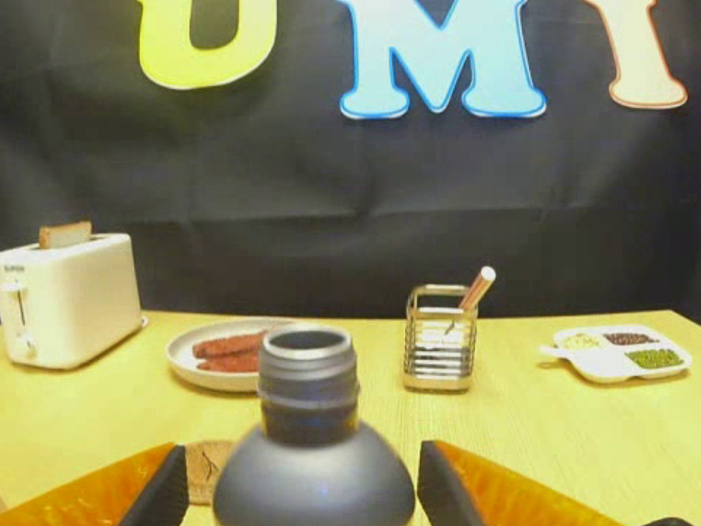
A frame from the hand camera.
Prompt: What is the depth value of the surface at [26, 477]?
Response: approximately 11 inches

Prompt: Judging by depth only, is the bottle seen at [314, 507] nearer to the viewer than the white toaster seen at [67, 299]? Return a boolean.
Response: true

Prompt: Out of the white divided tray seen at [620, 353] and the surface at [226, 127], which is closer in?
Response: the white divided tray seen at [620, 353]

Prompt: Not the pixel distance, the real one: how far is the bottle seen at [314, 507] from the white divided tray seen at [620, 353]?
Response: approximately 18 inches

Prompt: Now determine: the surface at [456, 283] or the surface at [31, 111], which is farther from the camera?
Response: the surface at [31, 111]

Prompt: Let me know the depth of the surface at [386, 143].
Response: approximately 28 inches

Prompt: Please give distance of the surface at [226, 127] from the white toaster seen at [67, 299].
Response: approximately 17 inches

